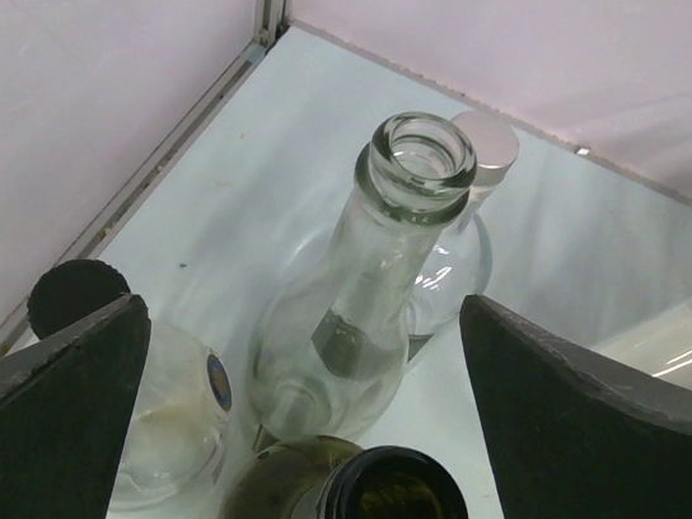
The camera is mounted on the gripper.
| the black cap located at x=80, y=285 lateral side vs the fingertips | Left. |
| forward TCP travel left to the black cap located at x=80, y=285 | 0.8 centimetres. |
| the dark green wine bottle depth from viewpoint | 11.2 centimetres. |
